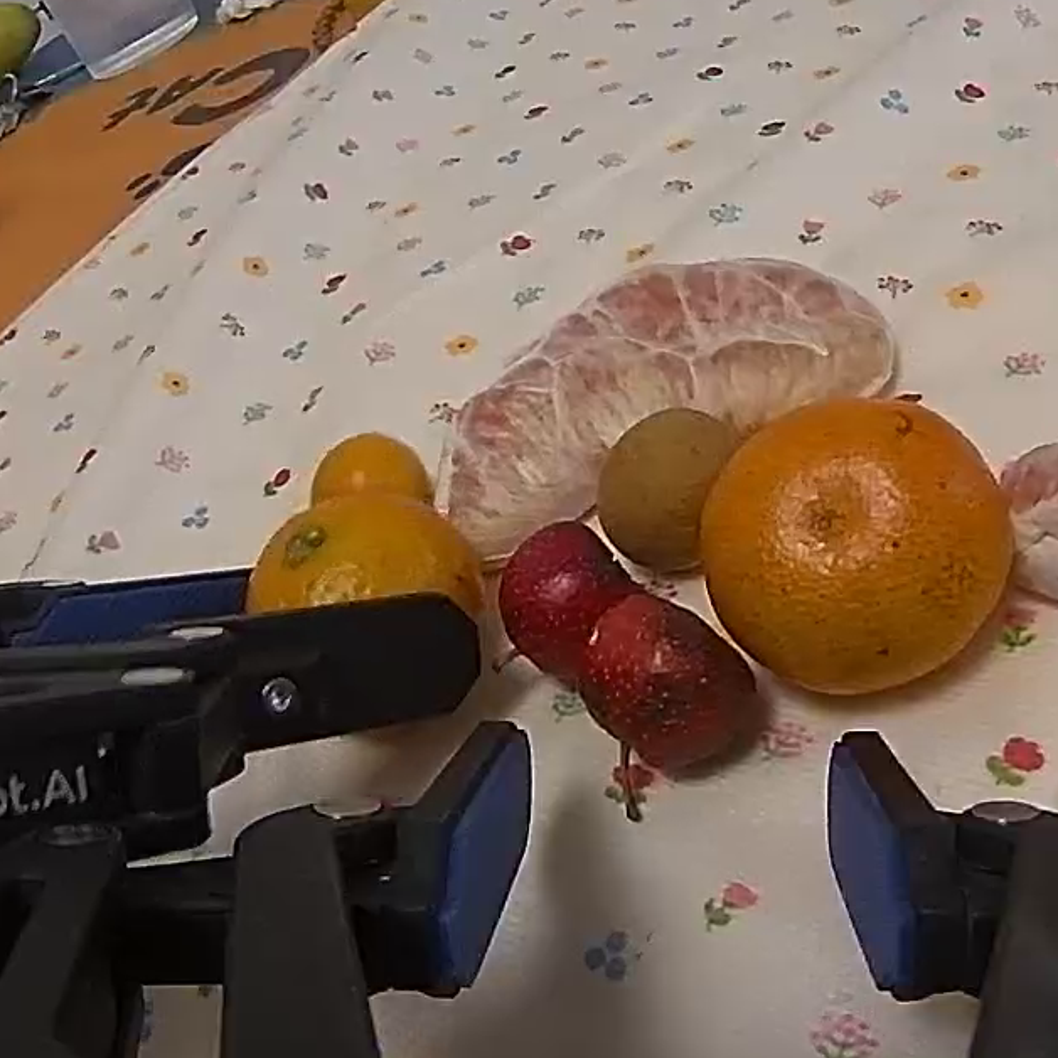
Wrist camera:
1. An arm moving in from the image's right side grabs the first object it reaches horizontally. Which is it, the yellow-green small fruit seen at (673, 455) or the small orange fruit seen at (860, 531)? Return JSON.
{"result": "the small orange fruit"}
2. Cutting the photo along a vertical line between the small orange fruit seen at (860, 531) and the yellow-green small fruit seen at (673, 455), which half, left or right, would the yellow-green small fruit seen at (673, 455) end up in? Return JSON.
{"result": "left"}
